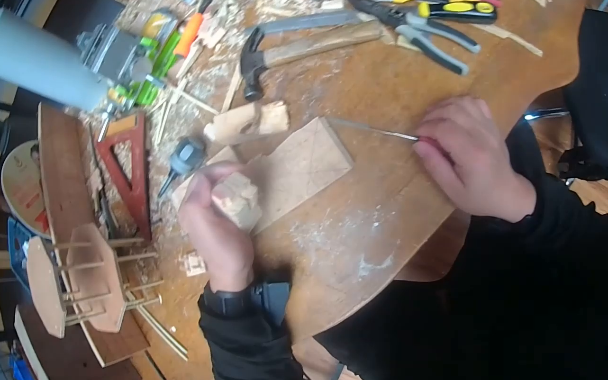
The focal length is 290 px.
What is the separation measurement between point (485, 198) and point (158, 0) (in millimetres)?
635

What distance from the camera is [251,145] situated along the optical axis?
0.363 metres

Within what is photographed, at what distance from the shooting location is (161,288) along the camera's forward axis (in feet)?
1.321

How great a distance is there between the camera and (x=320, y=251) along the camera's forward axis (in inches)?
13.01

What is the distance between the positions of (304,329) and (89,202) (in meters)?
0.517

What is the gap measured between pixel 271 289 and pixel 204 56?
353mm

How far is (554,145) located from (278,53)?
3.520 feet

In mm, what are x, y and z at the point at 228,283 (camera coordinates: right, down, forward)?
(-78, 94, 278)

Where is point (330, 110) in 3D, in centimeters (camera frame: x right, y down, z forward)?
(3.1, -9.4, 33.7)

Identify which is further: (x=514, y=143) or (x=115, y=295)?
(x=514, y=143)

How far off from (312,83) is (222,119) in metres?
0.120

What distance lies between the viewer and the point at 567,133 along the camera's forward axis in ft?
2.558

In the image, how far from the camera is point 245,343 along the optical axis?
0.288m

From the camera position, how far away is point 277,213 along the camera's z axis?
1.113ft

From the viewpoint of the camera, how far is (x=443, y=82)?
0.299 meters

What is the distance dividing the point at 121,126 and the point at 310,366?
1.124 meters

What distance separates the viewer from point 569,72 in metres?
0.238

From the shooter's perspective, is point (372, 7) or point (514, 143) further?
point (514, 143)

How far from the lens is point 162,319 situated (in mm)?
401

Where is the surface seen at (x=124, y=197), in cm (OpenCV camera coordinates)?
(-31.0, 2.0, 43.4)
